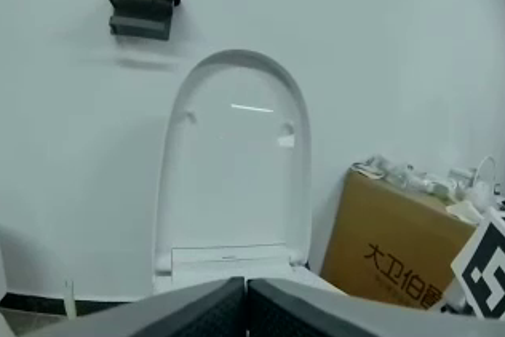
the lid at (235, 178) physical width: 37.5cm
